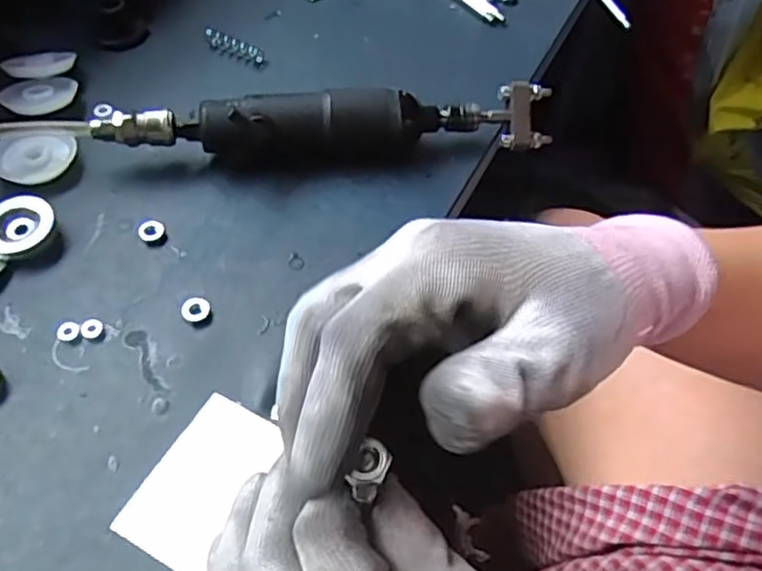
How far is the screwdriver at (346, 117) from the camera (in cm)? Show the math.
Edge pixels: (86, 125), (532, 114)
Actual span parallel to the image plane ≈ 28.7 cm
Apparent span = √((532 - 86)² + (125 - 114)²) = 446 px
Focal length ≈ 660 px
Depth = focal length · actual span / apparent span = 660 · 28.7 / 446 = 42.5 cm
